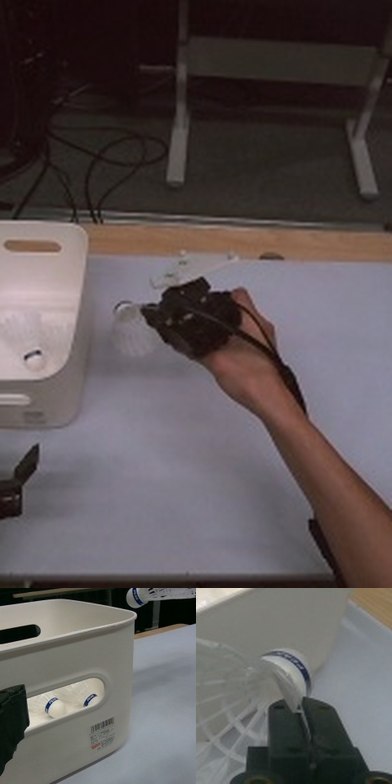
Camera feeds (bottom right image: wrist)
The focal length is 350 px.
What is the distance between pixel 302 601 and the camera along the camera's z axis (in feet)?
0.76

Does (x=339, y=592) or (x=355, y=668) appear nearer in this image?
(x=339, y=592)

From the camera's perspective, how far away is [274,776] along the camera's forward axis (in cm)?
7.3

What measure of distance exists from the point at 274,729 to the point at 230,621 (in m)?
0.11

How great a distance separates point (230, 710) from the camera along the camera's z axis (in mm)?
149

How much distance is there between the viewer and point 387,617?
0.45 meters

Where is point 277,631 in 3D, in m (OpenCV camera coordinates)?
(-0.011, -0.036, 0.234)

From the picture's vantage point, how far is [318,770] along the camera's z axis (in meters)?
0.08

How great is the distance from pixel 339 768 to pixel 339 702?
255 mm

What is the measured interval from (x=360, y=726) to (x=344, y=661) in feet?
0.25

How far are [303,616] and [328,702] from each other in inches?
4.27

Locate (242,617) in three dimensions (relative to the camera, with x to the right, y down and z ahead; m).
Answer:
(-0.029, -0.037, 0.196)

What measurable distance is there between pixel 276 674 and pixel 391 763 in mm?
205

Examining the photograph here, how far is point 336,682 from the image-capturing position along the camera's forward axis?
0.34 metres

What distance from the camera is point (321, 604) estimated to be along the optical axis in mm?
252

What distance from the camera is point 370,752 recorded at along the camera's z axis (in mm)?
303

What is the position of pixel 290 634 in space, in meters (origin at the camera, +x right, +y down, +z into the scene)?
(-0.003, -0.036, 0.249)

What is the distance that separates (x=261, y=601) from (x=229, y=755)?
0.09 metres

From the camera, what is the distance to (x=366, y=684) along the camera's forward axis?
13.74 inches
